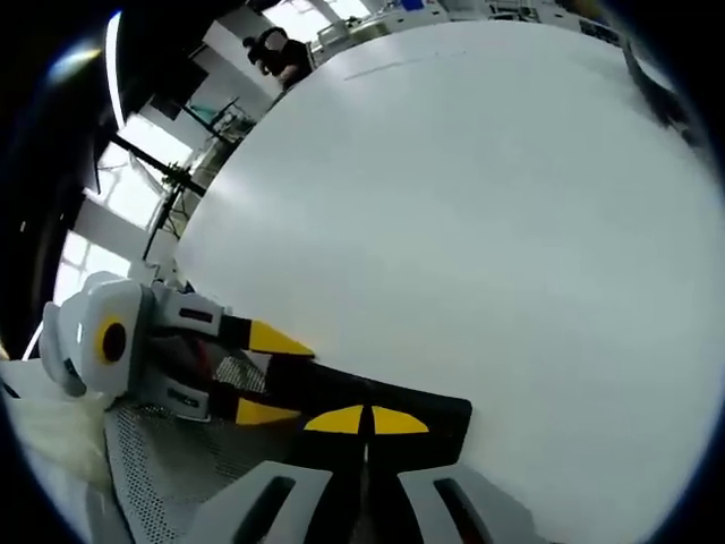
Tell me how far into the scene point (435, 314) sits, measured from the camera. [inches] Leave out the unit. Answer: 5.5
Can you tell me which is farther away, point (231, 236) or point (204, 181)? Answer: point (204, 181)
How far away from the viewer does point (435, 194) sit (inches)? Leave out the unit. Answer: 6.6
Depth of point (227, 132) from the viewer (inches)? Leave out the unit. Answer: 63.4
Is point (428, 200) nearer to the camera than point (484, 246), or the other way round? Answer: point (484, 246)
